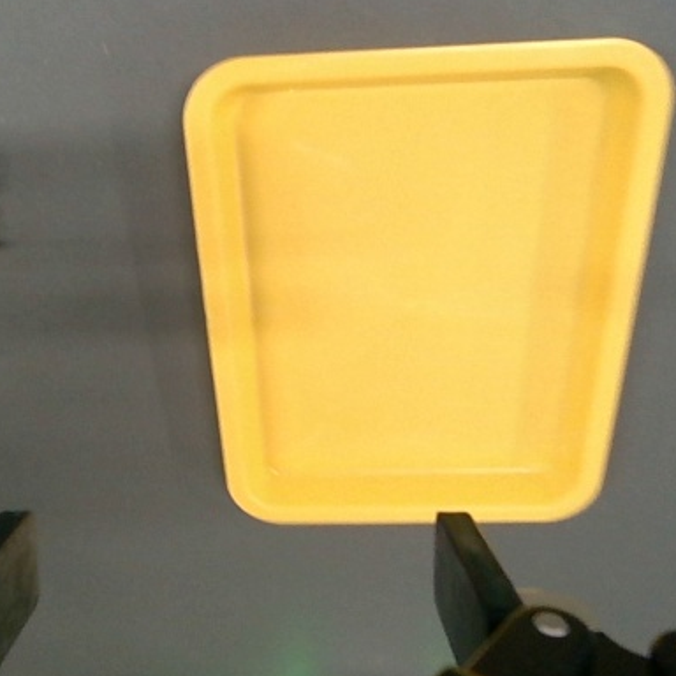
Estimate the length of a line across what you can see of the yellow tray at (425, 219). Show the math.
Actual span: about 26.6 cm
Edge pixels: (204, 298), (640, 276)
Apparent span = sqrt((640 - 204)^2 + (298 - 276)^2) = 437 px
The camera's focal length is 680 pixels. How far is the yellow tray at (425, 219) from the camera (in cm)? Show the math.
Distance from the camera = focal length * actual span / apparent span = 680 * 26.6 / 437 = 41.4 cm
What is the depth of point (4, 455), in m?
0.543
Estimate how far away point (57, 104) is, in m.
0.418
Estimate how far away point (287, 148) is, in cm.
41.6
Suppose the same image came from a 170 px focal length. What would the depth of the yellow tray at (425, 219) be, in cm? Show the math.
Distance from the camera = focal length * actual span / apparent span = 170 * 26.6 / 437 = 10.3 cm
